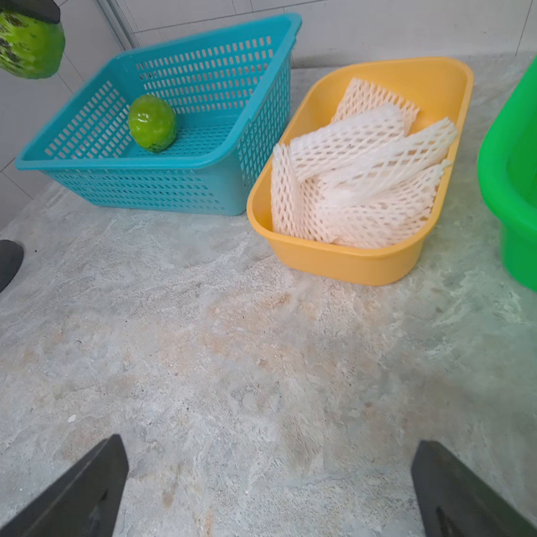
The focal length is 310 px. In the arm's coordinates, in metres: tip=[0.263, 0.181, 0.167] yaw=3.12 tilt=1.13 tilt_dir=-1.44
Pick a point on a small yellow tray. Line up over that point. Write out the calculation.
Small yellow tray: at (433, 80)
Going straight down, the gripper lands at: (337, 495)
Error right in the image ≈ 0.153 m
Error up in the image ≈ 0.341 m
Image right, in the arm's axes = (cos(yaw), sin(yaw)) = (cos(3.12), sin(3.12)) = (-1.000, 0.022)
Image up, in the arm's axes = (-sin(yaw), cos(yaw)) = (-0.022, -1.000)
Move = error right × image right + error up × image up = 0.153 × (-1.000, 0.022) + 0.341 × (-0.022, -1.000) = (-0.161, -0.338) m
New position = tip + move = (0.263, 0.181) + (-0.161, -0.338) = (0.102, -0.157) m
Length of the move = √((-0.161)² + (-0.338)²) = 0.374 m
Lined up to begin with (within 0.02 m)? 0.374 ≥ 0.02, so no
